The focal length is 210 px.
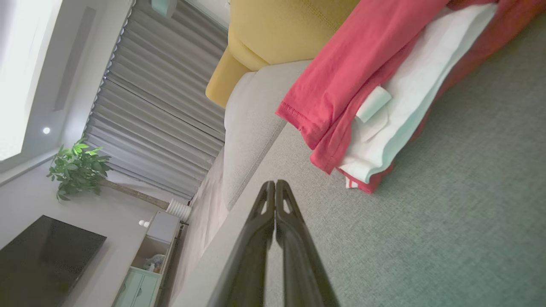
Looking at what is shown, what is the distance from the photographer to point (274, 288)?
21.0cm

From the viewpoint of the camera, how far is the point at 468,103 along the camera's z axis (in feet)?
0.45

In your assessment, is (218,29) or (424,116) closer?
(424,116)

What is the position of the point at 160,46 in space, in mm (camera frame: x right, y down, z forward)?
(-1645, -1810, 3004)

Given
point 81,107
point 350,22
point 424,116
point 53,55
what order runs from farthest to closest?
point 81,107, point 53,55, point 350,22, point 424,116

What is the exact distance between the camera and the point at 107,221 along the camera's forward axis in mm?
2740

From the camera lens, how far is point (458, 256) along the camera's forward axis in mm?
109

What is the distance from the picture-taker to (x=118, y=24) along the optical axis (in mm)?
2776

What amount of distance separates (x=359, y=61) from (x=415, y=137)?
0.240 ft

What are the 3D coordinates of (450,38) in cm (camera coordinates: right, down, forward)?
(10.6, -7.9, 12.1)

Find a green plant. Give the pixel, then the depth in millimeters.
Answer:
(76, 166), 2601 millimeters

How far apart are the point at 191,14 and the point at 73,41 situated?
152.8 cm

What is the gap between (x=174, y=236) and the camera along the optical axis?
272.6 centimetres

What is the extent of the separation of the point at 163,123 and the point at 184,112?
401mm

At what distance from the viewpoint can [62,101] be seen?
2867mm

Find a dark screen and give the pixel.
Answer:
(42, 255)

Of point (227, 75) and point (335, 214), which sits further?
point (227, 75)

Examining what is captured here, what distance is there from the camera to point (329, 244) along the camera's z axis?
17.8 centimetres

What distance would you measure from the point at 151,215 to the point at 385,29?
12.371 ft
